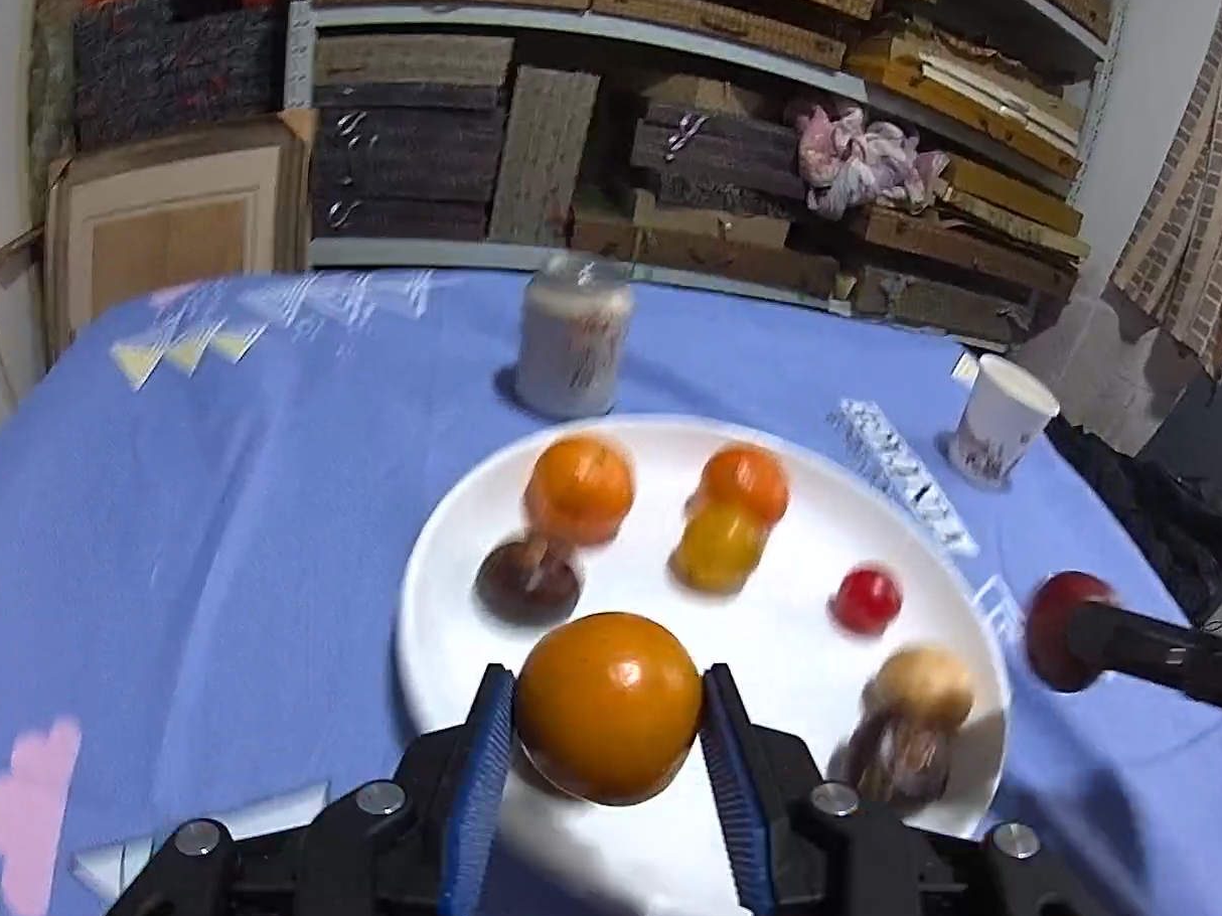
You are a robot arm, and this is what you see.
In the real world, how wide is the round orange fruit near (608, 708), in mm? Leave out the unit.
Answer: 35
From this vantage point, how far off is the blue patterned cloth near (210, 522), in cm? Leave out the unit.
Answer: 26.6
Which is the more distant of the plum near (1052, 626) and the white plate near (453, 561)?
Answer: white plate
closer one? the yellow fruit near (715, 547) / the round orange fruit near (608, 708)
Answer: round orange fruit
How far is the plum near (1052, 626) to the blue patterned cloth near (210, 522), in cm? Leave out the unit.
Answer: 36.0
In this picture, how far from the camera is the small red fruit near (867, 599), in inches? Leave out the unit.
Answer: 10.5
